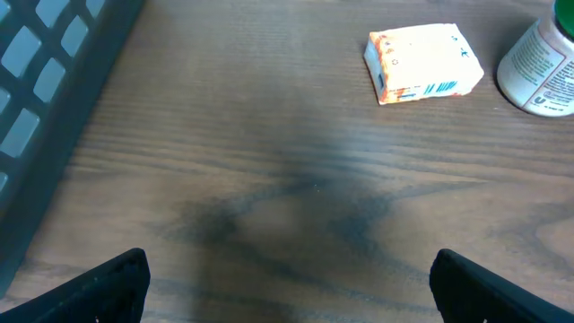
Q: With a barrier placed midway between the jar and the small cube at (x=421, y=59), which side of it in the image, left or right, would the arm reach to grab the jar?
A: right
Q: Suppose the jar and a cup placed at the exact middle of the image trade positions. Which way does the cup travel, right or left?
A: right
